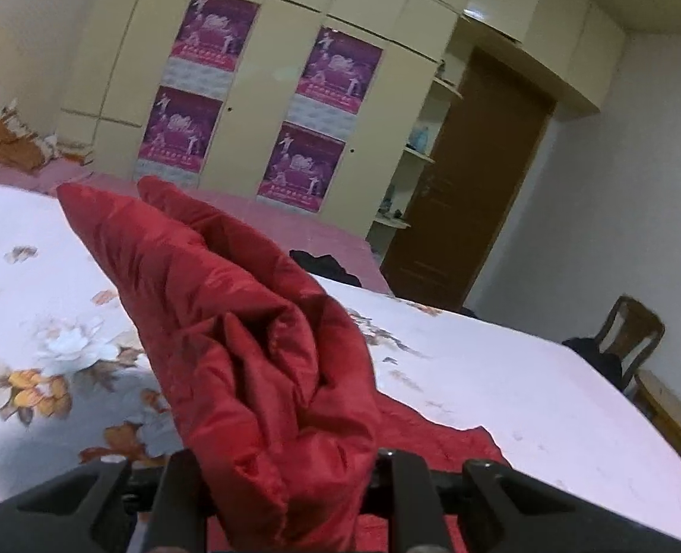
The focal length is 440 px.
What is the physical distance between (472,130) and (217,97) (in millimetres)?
1819

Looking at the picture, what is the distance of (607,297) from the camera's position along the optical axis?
2.361 metres

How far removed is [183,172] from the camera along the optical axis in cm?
250.0

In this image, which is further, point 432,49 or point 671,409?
point 432,49

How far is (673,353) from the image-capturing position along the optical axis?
1.797 metres

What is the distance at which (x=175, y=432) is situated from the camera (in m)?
0.333

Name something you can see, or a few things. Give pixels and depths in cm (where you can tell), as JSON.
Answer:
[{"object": "jacket", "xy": [263, 374]}, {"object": "brown door", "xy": [477, 185], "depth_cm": 324.3}, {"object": "wooden chair", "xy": [631, 339], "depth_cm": 208.2}, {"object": "orange-brown pillow", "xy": [4, 146], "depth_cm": 144.1}]

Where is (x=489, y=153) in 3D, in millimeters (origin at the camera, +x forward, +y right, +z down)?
(3164, 1134, -952)

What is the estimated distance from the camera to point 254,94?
2.410 metres

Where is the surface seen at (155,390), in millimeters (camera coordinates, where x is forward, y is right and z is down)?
(370, -168, 101)

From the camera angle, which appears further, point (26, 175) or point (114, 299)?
point (26, 175)

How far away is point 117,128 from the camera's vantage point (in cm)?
230.7

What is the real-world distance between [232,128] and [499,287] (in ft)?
7.566

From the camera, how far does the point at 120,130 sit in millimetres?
2322

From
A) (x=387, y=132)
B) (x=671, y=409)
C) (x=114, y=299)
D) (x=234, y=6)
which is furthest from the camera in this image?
(x=387, y=132)

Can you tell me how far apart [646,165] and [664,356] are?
1185 millimetres

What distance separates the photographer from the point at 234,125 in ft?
8.072

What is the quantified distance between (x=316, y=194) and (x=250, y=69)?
0.873 m
